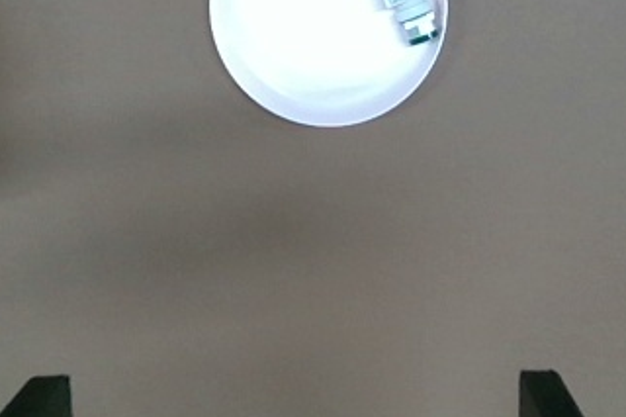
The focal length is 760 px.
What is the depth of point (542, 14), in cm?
59.7
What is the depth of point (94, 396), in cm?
67.0
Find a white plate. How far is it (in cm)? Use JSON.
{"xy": [306, 34], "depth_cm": 60.2}
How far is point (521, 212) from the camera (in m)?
0.626
